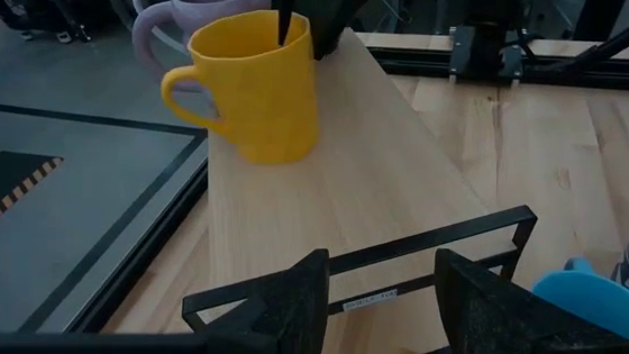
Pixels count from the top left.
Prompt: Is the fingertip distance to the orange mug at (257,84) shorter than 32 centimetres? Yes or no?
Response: yes

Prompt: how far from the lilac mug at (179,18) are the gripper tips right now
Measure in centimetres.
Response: 30.2

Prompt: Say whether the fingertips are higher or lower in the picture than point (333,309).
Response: higher

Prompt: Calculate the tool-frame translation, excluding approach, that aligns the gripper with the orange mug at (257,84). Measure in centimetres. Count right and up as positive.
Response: (-7.6, 4.8)

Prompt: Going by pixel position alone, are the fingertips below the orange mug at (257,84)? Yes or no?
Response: yes

